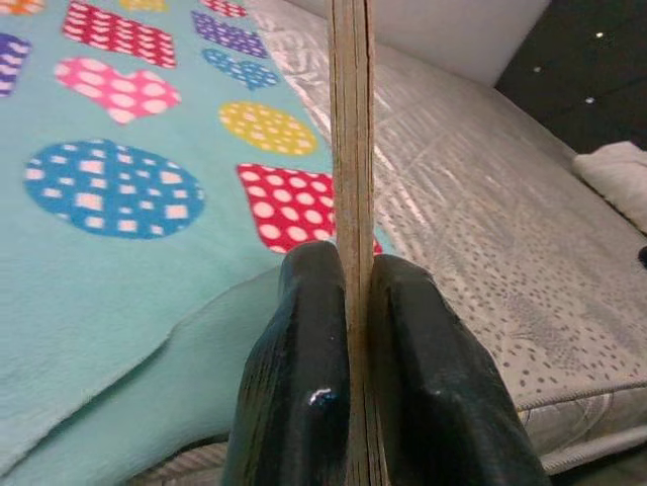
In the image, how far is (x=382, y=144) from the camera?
67.5cm

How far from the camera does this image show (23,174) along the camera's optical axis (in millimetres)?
302

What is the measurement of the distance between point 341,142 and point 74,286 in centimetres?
22.2

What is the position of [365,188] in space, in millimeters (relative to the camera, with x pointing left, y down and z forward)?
(-9, -13, 98)

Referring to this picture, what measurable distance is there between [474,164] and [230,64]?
0.491 metres

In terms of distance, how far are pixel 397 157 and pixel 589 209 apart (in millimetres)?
583

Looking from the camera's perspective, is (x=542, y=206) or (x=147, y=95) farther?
(x=542, y=206)

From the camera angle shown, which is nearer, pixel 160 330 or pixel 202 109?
pixel 160 330

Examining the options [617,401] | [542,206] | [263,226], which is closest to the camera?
[263,226]

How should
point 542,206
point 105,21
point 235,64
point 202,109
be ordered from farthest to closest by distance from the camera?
point 542,206 > point 235,64 > point 105,21 > point 202,109

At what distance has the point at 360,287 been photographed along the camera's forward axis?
0.312 ft

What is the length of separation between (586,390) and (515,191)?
47.0 cm

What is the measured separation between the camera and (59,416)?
18.2 centimetres

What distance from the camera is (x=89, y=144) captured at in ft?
1.185

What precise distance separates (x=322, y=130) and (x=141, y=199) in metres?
0.343

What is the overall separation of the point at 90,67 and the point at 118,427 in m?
0.428

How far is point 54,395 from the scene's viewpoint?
19.0 centimetres

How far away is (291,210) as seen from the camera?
1.358ft

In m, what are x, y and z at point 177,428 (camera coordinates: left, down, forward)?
(0.075, 0.093, 0.204)

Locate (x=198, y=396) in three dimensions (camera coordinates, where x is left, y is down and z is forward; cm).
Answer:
(7.0, 8.3, 22.1)

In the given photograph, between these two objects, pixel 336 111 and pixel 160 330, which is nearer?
pixel 336 111

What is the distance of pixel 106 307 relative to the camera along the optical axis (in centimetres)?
24.3

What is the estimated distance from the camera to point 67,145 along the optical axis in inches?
13.68
